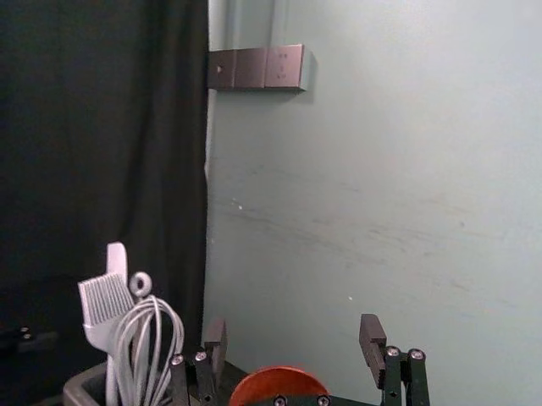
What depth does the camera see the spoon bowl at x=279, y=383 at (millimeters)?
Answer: 190 millimeters
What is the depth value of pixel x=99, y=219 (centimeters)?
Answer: 78.6 centimeters
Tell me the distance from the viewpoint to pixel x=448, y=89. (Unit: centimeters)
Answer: 58.5 centimeters
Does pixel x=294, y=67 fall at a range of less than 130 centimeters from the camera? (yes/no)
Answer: yes
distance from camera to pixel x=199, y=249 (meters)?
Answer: 0.911 meters
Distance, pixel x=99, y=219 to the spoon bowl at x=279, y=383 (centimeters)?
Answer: 72.6 centimeters
